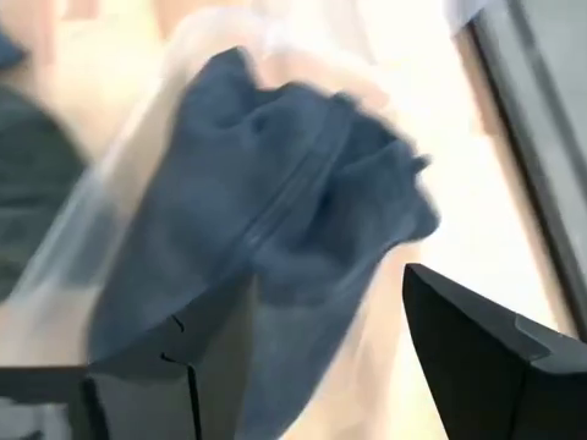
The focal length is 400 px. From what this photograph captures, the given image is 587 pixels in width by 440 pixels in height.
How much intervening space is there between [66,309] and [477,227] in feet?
1.255

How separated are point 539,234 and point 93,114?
0.459 meters

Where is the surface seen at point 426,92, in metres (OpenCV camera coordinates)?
(0.147, -0.141, 0.436)

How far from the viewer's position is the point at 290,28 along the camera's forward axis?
16.68 inches

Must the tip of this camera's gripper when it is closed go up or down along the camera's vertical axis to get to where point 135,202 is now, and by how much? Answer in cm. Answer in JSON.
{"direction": "up", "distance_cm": 3.4}

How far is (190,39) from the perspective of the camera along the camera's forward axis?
0.396 m

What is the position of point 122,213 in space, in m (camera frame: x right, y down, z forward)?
(-0.145, -0.006, 0.339)

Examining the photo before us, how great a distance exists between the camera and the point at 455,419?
0.079m

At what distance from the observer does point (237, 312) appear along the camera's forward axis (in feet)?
0.268

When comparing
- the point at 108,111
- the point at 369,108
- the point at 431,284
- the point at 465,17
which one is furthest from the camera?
the point at 465,17

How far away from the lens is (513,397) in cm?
6.1

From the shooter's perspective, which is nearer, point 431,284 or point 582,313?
point 431,284

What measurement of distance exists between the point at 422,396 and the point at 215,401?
1.080 feet

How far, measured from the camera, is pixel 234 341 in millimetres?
80

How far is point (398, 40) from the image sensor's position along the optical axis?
448 mm

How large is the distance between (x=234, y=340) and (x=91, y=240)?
0.957 ft

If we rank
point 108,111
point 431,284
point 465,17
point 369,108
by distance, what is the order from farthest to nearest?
1. point 465,17
2. point 369,108
3. point 108,111
4. point 431,284

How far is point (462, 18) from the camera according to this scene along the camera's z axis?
1.564ft

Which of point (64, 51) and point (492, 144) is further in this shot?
point (492, 144)

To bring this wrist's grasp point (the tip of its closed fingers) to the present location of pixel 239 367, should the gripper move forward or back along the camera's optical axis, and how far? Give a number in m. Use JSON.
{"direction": "back", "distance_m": 0.022}

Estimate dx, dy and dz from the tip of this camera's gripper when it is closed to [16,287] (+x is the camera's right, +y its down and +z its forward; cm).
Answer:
(-22.4, 3.3, 19.6)

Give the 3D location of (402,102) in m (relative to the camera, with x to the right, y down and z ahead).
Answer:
(0.118, -0.128, 0.427)

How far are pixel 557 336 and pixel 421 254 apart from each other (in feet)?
1.075

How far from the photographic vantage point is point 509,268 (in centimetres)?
39.8

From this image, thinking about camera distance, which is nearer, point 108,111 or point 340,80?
point 108,111

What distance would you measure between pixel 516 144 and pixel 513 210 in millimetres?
77

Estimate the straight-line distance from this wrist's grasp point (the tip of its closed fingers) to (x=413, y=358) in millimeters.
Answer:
285
